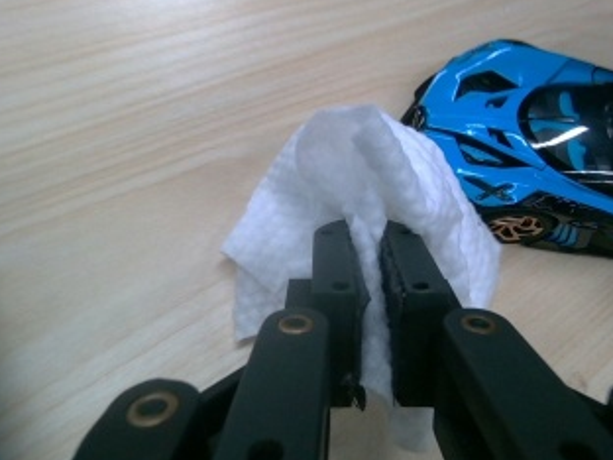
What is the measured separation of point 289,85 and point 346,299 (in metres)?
0.104

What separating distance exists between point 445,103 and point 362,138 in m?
0.061

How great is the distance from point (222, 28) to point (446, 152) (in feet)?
0.311

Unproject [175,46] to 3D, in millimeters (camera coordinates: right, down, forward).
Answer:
(-46, -65, 151)

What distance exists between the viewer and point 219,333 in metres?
0.111

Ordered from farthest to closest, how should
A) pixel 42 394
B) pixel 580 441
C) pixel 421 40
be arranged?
pixel 421 40
pixel 42 394
pixel 580 441

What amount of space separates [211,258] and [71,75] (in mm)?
78

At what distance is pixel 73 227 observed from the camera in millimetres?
118

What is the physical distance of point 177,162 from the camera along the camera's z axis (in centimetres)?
13.2

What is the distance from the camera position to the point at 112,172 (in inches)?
5.01

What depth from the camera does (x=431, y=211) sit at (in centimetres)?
8.8

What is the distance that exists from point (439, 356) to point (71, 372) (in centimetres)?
8.6

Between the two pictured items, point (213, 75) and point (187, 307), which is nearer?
point (187, 307)

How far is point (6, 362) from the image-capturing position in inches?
4.02

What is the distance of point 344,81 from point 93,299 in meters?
0.110

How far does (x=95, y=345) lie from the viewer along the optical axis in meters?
0.106

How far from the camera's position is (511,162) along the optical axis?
4.92 inches

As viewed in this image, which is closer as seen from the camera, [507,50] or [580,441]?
[580,441]

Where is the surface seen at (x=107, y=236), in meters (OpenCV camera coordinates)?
(-0.055, 0.002, 0.119)

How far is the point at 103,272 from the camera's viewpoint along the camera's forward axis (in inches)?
4.50

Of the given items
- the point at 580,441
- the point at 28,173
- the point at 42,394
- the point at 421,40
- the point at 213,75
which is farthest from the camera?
the point at 421,40

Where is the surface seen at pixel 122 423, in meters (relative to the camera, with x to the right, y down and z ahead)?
(-0.022, 0.023, 0.052)

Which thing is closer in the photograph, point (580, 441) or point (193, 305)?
point (580, 441)
